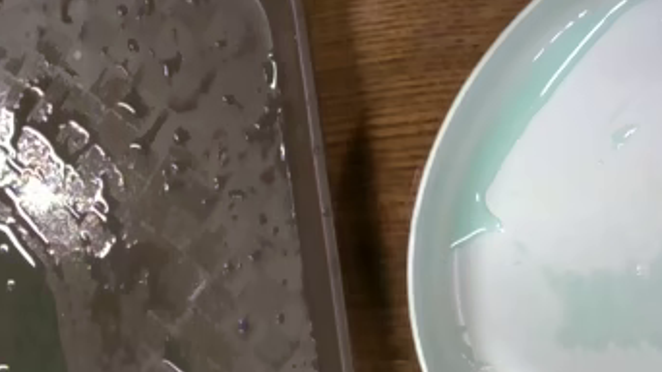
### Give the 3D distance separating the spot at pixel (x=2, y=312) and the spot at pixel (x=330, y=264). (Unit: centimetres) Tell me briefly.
Around 12.6 cm.

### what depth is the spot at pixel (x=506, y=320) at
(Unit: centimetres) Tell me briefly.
It's about 19.4 cm away.

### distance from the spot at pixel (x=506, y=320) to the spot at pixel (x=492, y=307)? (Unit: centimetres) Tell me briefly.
I'd say 0.6 cm.

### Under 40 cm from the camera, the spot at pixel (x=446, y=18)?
yes

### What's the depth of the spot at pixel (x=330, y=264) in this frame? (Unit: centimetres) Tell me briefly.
19.6 cm from the camera.

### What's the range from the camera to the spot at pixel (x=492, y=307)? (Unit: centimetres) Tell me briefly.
Estimated at 19.4 cm.

